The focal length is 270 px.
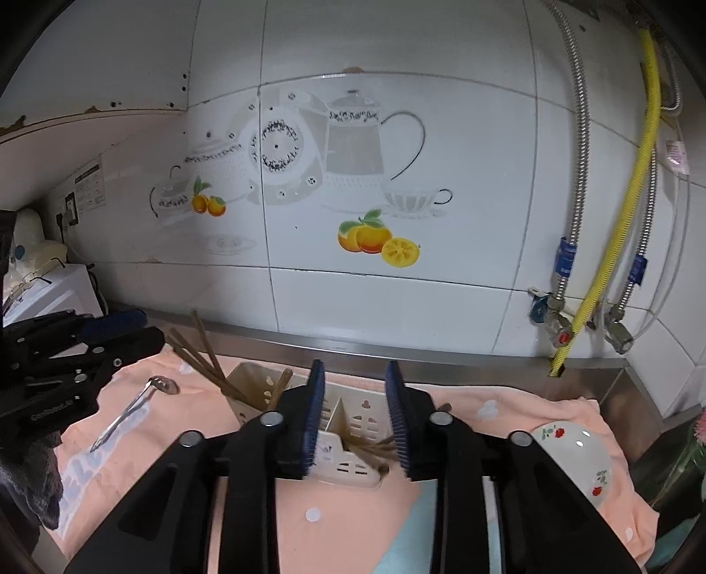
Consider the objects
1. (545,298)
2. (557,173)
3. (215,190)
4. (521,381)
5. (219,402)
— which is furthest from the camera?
(219,402)

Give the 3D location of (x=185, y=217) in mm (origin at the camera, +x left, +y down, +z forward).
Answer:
(258, -128, 348)

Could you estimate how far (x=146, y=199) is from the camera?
0.343 m

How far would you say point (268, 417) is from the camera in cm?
8.2

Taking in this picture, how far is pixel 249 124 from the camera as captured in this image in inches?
10.61

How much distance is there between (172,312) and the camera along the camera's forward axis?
45.5cm

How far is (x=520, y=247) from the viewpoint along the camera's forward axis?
28.4cm

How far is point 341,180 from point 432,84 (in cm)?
15.7

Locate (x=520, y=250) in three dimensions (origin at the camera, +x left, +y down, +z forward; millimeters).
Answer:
(-207, -61, 286)

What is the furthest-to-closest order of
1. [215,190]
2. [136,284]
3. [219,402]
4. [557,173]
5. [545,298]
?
[136,284], [219,402], [215,190], [545,298], [557,173]

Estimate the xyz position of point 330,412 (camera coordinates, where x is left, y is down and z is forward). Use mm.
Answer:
(26, 137, 311)

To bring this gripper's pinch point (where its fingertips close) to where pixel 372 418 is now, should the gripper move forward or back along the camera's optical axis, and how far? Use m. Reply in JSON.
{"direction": "forward", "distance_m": 0.167}

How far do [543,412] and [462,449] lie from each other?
405 mm

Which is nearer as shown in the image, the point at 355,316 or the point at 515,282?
the point at 515,282

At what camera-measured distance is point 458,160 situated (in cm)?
25.4

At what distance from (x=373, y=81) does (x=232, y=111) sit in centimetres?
18.1

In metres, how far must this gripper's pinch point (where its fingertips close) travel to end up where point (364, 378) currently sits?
0.275

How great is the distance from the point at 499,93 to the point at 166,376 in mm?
701

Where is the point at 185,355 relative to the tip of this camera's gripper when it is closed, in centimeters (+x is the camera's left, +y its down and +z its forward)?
(16.6, 1.9, 10.0)

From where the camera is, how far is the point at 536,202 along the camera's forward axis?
9.95 inches

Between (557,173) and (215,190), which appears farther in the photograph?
(215,190)

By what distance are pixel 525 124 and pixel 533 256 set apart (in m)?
0.165

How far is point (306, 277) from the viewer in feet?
1.184

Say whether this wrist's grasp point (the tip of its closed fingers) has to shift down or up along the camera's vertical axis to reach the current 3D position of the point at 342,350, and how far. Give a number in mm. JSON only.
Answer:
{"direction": "down", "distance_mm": 36}

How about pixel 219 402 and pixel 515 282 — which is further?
pixel 219 402

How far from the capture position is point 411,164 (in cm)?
26.7

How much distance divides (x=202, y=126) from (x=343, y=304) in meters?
0.327
